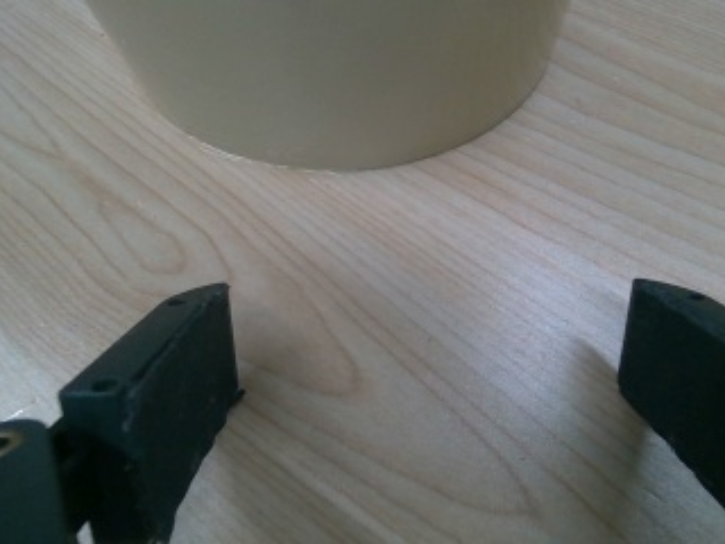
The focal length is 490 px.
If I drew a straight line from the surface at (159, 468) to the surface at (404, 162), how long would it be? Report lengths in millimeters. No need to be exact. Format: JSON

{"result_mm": 92}

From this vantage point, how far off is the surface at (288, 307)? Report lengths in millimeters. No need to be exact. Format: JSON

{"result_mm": 111}

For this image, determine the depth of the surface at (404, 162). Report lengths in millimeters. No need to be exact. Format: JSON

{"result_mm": 128}

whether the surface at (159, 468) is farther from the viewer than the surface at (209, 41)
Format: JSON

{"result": false}

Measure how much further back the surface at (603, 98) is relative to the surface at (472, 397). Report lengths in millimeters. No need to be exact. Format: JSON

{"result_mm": 40}

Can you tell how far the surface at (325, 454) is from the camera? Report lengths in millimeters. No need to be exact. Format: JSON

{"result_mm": 95}

